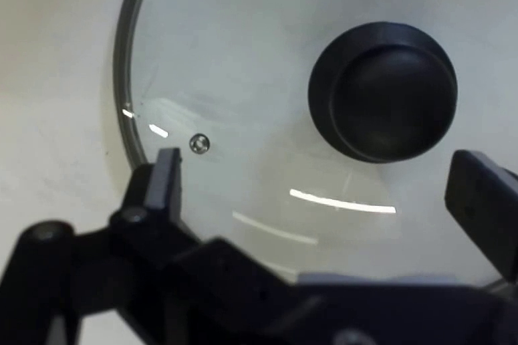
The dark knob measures six centimetres across.
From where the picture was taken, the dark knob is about twenty centimetres away.
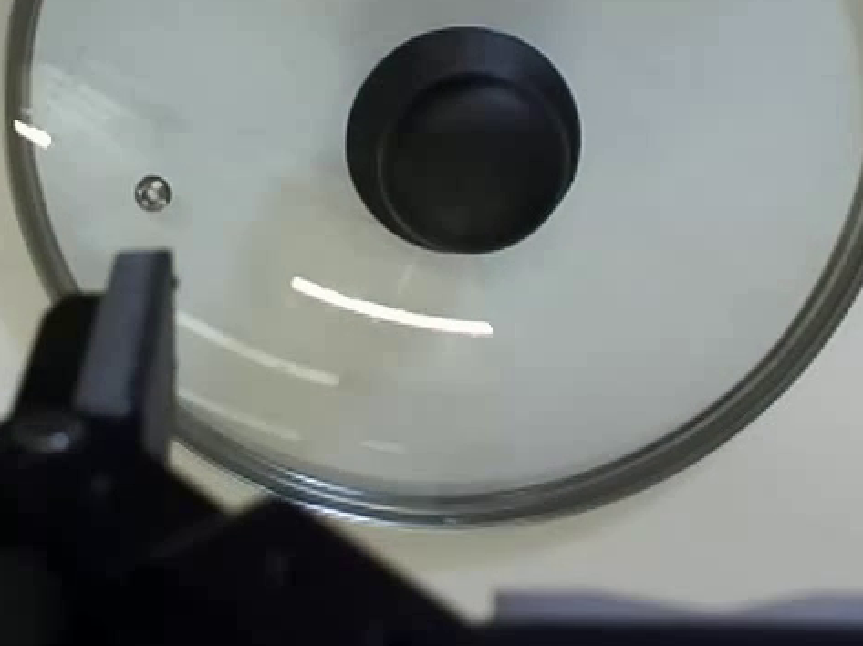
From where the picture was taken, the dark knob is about thirty-three centimetres away.
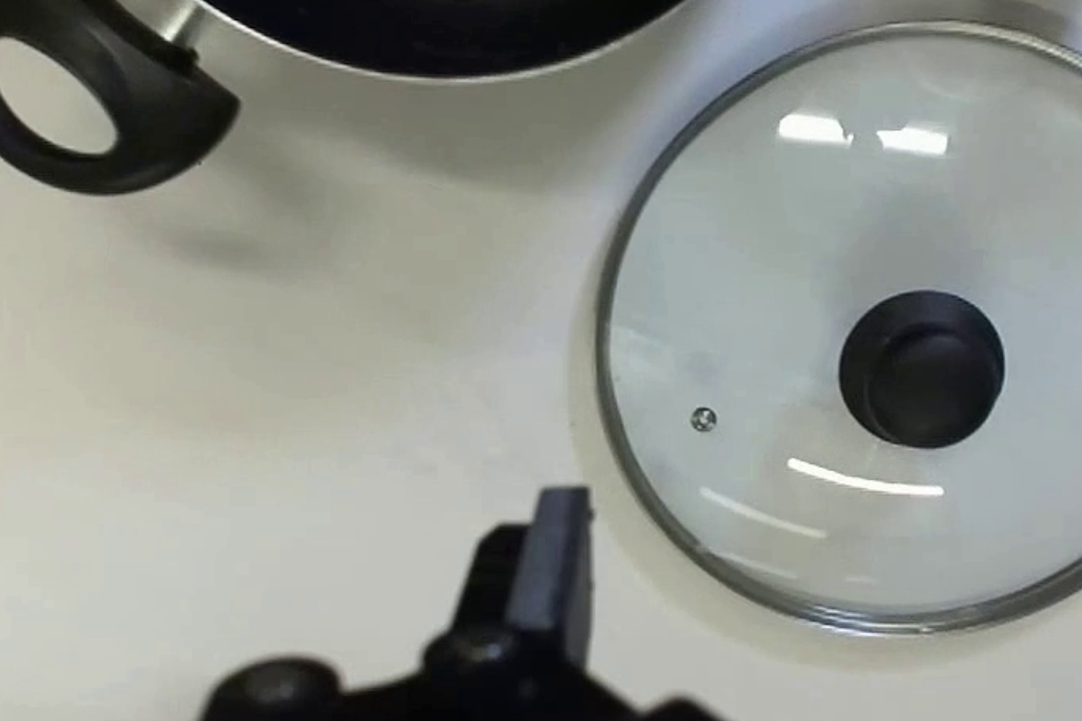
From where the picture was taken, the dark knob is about forty-one centimetres away.
